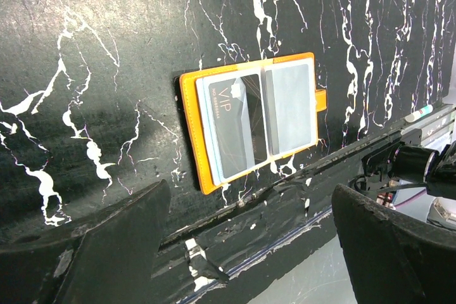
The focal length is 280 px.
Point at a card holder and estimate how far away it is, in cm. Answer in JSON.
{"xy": [253, 101], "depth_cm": 24.9}
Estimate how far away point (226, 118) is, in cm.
23.4
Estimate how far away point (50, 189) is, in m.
0.175
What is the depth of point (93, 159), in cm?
18.7
